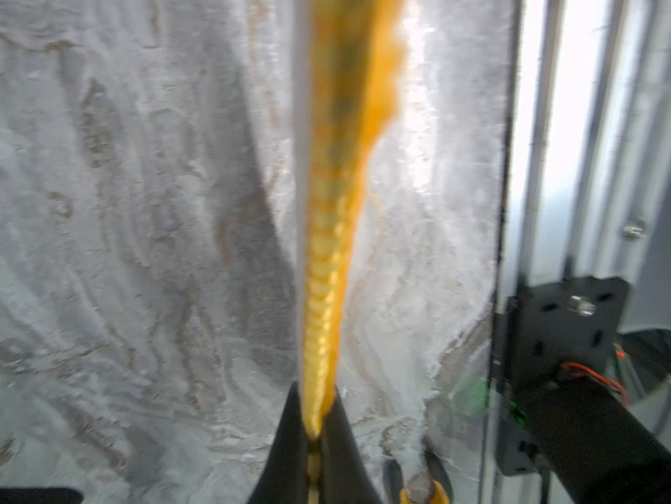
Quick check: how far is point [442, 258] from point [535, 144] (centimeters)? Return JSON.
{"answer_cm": 7.7}
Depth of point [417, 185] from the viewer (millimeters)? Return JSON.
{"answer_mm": 164}
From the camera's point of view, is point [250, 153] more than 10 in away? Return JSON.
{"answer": false}
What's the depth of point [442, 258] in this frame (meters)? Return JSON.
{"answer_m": 0.188}
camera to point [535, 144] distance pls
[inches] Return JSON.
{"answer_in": 6.3}
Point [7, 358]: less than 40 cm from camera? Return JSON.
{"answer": true}
